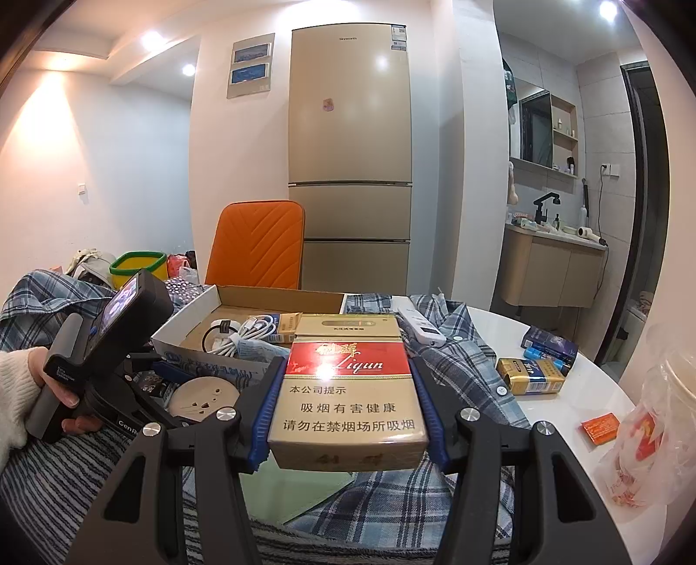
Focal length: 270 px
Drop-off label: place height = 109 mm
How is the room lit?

The room is brightly lit by ceiling lights.

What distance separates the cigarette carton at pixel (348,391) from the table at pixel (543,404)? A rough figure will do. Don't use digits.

twenty-eight centimetres

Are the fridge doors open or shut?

They are shut.

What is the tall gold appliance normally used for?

It is a refrigerator, used to keep food and drinks cold.

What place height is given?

The place height given is 109 mm.

